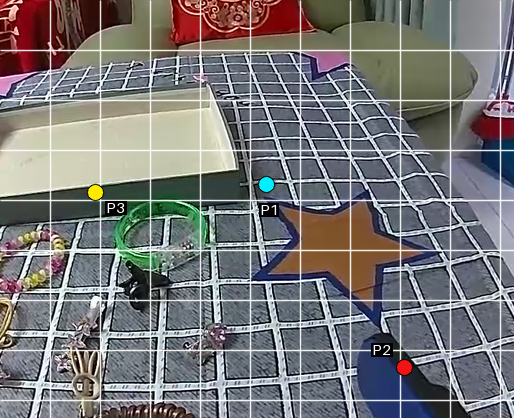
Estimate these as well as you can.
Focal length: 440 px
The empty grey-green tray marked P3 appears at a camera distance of 35.9 centimeters.
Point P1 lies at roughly 42.4 centimeters from the camera.
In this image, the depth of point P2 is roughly 9.3 centimeters.
